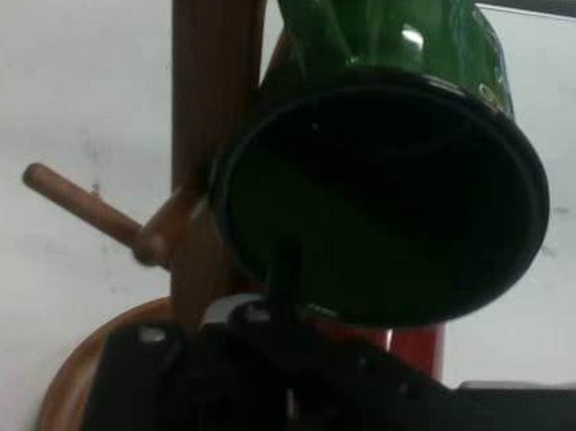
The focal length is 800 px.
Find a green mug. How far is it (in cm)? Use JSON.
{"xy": [381, 157], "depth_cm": 29.3}
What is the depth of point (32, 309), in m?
0.44
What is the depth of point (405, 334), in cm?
31.7
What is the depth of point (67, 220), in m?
0.48
